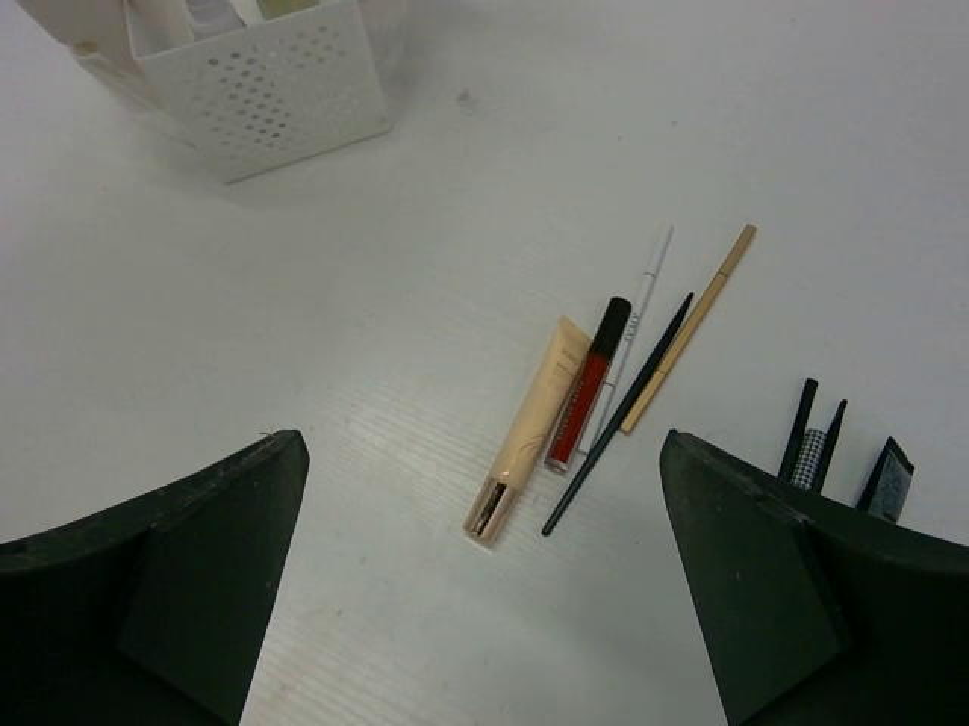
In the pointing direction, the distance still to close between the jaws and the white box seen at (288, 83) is 0.260 meters.
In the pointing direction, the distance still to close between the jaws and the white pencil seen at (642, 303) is 0.168 meters.
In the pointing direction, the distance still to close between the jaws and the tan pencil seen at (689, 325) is 0.152 meters.
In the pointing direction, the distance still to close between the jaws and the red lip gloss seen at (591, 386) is 0.117 meters.
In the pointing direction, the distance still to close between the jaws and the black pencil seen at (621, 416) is 0.105 meters.
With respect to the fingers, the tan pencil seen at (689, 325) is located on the right.
